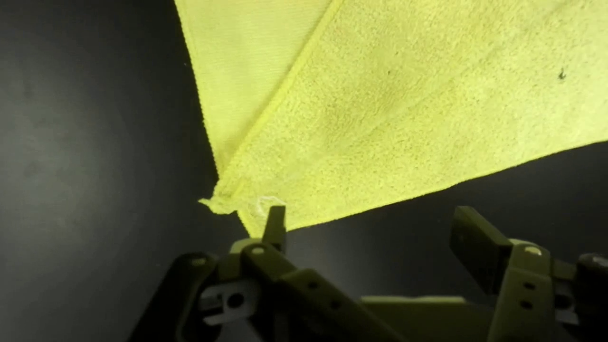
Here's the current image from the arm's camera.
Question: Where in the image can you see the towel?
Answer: (380, 118)

